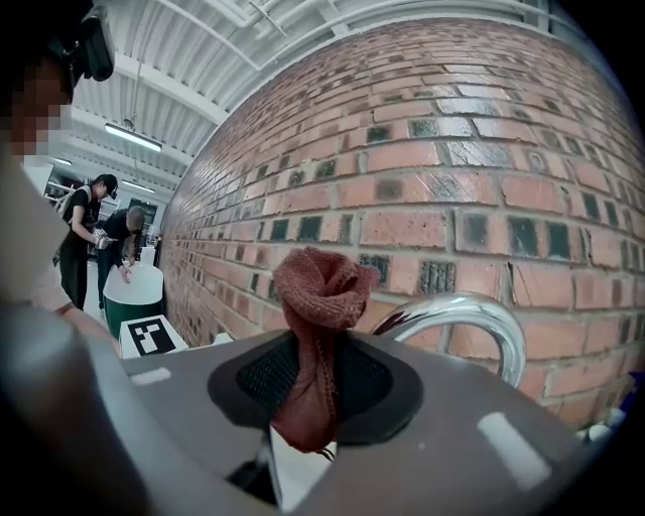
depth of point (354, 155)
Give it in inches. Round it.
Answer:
It's about 10 in away.
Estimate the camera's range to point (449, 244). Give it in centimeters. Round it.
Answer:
About 15 cm from the camera.
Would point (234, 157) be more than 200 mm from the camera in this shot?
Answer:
yes
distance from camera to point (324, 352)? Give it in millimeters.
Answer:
The depth is 93 mm.
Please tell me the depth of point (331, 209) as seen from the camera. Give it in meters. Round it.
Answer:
Roughly 0.25 m from the viewpoint.
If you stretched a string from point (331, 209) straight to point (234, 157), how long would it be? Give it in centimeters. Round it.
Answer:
Just about 66 cm.
